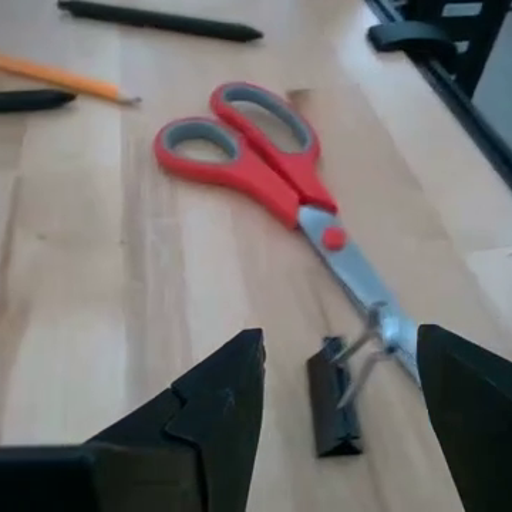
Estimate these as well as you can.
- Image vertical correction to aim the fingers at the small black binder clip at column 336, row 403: down
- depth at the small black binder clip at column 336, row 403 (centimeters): 15
